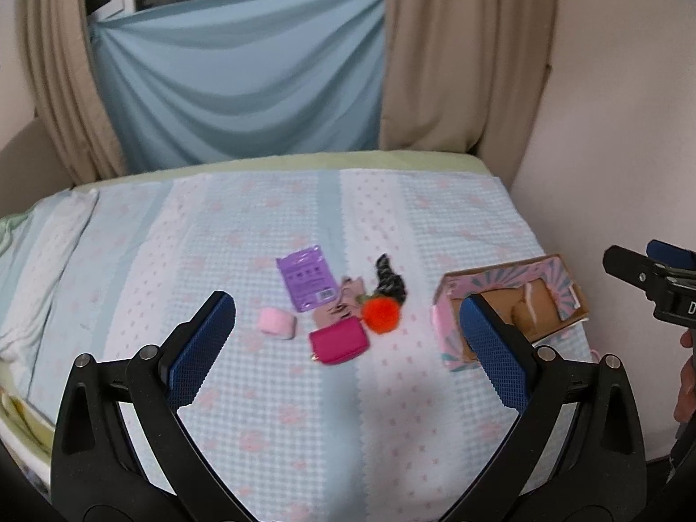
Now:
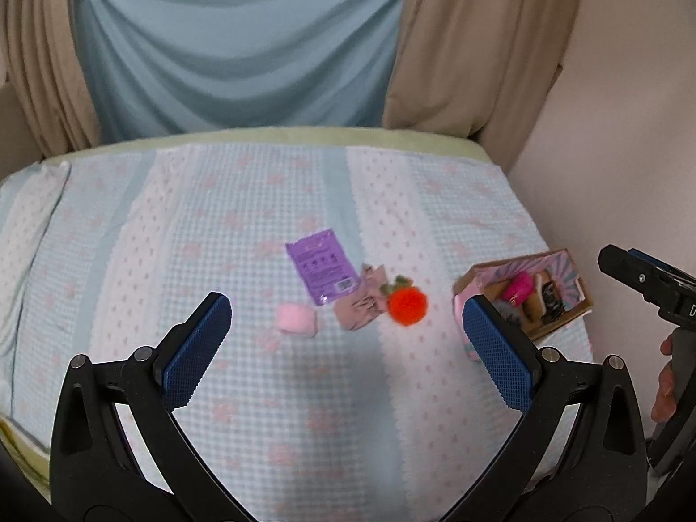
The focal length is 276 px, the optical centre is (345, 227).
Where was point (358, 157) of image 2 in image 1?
[350, 179]
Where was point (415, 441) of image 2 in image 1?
[378, 444]
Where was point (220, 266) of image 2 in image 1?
[220, 277]
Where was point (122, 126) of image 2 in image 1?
[146, 158]
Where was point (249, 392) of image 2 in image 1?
[231, 384]
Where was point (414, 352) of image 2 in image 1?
[386, 358]
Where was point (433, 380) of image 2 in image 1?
[403, 386]
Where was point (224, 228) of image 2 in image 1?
[227, 245]
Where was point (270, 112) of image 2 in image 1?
[275, 141]
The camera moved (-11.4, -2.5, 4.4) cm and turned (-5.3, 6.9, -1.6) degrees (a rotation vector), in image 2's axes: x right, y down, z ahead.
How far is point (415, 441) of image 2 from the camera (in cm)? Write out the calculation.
In image 1: (378, 444)
Lens distortion: too large to triangulate
Depth by eye ≈ 34.0 cm
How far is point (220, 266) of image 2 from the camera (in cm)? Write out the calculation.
In image 1: (220, 277)
Lens distortion: too large to triangulate
Depth by eye ≈ 52.4 cm
